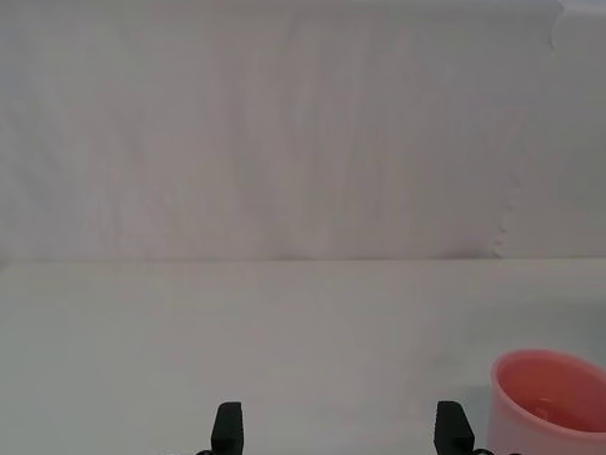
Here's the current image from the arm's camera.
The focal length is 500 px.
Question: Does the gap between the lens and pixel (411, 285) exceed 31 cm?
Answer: yes

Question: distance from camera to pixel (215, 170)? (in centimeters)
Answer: ~57.0 cm

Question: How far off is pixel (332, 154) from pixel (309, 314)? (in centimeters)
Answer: ~18.7 cm

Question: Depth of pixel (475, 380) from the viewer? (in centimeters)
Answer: ~41.1 cm

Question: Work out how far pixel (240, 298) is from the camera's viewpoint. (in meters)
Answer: ~0.531 m

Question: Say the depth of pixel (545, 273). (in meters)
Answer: ~0.611 m

